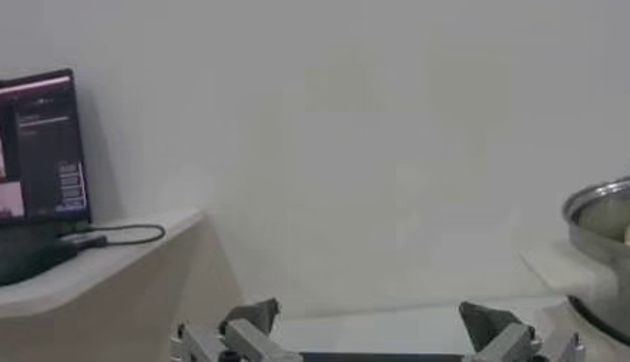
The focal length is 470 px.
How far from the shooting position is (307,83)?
737 mm

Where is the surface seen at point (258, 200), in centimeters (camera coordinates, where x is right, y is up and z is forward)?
(-9.1, -3.2, 78.0)

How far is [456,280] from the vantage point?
0.72 meters

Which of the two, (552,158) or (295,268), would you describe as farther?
(295,268)

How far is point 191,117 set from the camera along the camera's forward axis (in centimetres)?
78.9

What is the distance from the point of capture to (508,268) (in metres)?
0.70

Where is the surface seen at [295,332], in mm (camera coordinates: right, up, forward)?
(-29, -238, 733)

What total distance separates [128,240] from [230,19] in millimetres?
368

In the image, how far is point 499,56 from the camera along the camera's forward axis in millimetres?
666

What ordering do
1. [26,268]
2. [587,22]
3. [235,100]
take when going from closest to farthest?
1. [26,268]
2. [587,22]
3. [235,100]

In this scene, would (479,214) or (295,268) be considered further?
(295,268)

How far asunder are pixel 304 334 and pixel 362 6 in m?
0.51

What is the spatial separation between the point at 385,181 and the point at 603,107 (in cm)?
33.3

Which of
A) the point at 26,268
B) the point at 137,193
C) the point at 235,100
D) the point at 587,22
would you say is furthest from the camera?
the point at 137,193

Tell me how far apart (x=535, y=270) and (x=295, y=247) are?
0.47m

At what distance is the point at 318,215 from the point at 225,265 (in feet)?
0.61

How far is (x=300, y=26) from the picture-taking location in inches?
28.71

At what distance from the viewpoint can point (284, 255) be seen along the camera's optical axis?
2.564 ft

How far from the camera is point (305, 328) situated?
736 millimetres

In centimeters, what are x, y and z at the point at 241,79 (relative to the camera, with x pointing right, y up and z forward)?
(-11.5, 16.1, 76.2)

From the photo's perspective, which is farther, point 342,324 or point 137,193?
point 137,193

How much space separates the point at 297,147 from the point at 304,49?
0.498 feet

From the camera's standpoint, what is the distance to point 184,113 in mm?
791
